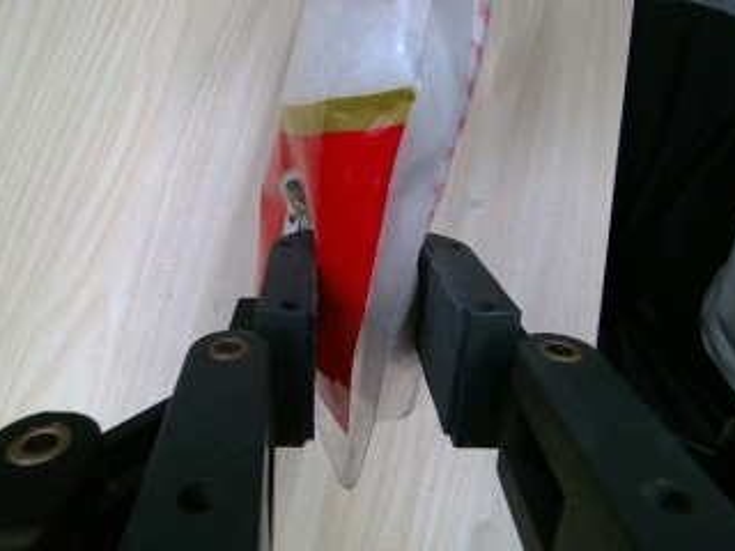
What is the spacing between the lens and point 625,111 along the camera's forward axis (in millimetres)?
372

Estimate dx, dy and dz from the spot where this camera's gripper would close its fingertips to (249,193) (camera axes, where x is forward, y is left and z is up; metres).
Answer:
(0.151, 0.059, 0.038)

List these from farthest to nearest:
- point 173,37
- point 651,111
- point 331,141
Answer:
point 651,111 > point 173,37 > point 331,141

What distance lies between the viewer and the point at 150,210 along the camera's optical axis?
254mm

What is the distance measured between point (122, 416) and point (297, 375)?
0.599ft

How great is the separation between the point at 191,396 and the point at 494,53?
27.9 centimetres

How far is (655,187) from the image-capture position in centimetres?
36.0

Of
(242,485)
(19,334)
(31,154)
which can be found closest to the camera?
(242,485)

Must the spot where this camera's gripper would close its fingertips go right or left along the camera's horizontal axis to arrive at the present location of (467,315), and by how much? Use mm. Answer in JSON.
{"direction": "right", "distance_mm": 19}

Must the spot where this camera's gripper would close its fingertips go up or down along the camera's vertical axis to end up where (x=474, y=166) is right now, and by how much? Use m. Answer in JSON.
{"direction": "up", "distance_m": 0.053}

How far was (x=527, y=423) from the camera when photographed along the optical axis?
7.6cm

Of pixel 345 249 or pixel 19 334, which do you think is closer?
pixel 345 249

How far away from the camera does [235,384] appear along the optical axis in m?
0.066

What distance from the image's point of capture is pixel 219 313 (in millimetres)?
240

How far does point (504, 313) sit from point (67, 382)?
0.742 feet

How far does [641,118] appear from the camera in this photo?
1.211ft

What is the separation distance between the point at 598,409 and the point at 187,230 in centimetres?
22.7

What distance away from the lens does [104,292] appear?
0.241 m

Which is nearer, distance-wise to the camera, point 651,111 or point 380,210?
point 380,210

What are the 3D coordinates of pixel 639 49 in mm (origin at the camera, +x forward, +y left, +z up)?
(382, -201, 168)

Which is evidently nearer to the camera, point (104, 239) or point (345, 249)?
point (345, 249)

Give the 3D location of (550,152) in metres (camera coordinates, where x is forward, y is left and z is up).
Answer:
(0.269, -0.095, 0.065)

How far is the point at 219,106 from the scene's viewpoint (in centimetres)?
27.3

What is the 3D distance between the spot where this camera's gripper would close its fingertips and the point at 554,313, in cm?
16.6

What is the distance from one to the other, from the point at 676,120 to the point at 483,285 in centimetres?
35.6

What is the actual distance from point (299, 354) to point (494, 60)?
0.842 ft

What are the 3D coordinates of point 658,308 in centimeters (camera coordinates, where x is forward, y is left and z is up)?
(34.4, -19.2, -2.2)
